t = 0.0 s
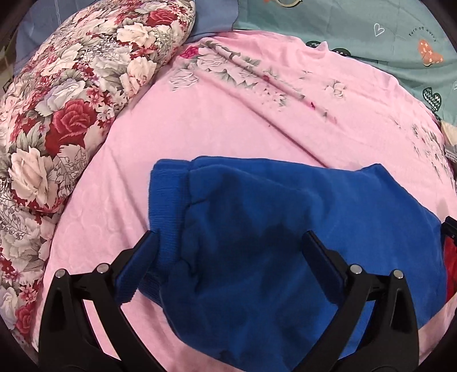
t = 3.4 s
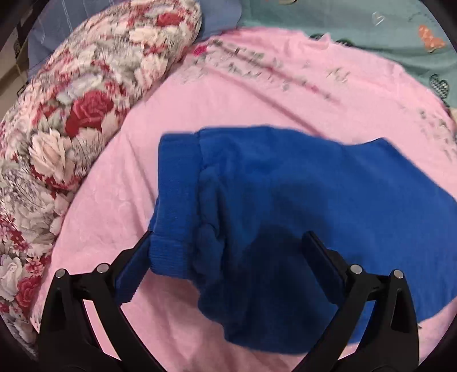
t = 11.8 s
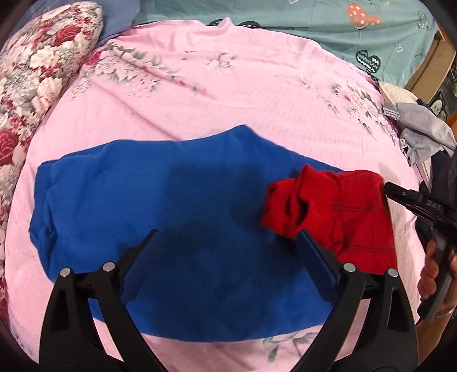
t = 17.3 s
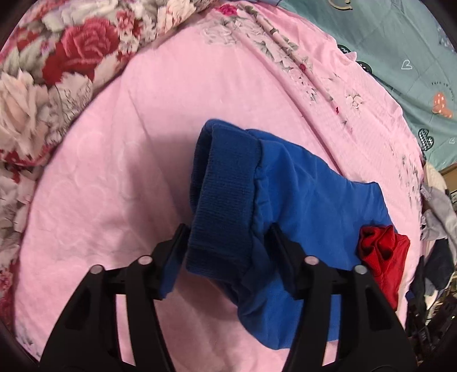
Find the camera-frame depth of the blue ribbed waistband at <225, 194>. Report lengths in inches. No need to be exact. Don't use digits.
four inches
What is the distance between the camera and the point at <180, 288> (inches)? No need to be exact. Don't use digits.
four inches
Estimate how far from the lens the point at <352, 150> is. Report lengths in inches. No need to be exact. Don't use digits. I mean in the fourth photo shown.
nine inches
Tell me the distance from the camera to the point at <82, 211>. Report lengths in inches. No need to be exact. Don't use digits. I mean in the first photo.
six inches
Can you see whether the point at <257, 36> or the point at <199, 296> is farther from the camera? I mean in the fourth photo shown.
the point at <257, 36>
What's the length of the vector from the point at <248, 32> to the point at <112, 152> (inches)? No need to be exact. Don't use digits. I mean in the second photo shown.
seventeen inches
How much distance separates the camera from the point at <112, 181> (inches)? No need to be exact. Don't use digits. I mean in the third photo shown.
five inches
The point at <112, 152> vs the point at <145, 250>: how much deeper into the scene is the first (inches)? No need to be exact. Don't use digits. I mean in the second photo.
four inches
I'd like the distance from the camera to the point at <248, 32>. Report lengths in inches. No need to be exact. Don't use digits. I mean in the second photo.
thirteen inches
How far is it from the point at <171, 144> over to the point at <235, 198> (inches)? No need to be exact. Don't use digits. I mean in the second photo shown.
three inches
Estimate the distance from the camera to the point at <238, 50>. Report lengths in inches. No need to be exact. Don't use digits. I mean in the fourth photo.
eight inches
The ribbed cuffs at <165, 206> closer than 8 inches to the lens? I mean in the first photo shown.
yes
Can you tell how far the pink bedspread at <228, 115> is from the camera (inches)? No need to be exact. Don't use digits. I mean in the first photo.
nine inches
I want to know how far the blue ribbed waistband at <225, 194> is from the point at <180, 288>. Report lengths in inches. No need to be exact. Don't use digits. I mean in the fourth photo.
three inches
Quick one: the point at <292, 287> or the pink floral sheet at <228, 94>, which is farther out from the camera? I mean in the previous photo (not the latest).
the pink floral sheet at <228, 94>
